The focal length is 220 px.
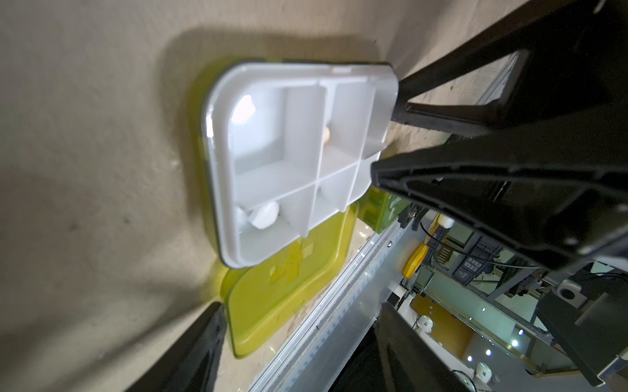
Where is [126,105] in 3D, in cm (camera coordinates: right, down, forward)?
(-3.8, -1.7, 4.7)

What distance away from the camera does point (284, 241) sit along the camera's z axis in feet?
0.315

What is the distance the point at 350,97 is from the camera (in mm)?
86

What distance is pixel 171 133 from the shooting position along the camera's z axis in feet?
0.182

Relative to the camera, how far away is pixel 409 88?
11.7 centimetres

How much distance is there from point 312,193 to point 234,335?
0.090 m

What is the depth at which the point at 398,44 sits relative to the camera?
4.31 inches

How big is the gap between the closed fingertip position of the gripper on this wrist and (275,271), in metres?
0.031

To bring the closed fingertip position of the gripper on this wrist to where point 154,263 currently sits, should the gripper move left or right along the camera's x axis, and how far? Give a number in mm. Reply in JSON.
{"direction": "left", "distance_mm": 47}

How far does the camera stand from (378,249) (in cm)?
28.5

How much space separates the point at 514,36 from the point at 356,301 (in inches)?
12.68

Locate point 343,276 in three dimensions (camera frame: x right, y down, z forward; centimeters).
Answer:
(4.1, 8.5, 22.9)

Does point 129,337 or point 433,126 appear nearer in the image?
point 129,337

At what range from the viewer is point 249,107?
6.6 cm

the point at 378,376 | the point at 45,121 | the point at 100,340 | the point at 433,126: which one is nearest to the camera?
the point at 45,121

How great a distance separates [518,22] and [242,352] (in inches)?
7.86

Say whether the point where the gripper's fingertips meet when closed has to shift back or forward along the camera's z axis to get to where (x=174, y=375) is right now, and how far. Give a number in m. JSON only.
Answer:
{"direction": "back", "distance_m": 0.037}

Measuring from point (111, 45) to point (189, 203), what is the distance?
0.131ft

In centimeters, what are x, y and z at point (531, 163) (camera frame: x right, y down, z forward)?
(7.2, -0.8, 6.9)

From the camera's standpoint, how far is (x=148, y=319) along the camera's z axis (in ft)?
0.249

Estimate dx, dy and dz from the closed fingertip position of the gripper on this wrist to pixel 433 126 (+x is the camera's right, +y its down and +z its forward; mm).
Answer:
(76, -85, 33)

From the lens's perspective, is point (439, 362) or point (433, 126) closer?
point (439, 362)

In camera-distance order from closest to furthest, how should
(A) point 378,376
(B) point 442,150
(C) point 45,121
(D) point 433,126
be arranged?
(C) point 45,121
(B) point 442,150
(D) point 433,126
(A) point 378,376

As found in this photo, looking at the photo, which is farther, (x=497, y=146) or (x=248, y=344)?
(x=248, y=344)

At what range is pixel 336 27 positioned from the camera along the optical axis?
77 mm

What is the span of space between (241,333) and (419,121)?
0.153 m

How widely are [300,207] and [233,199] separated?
3.3 cm
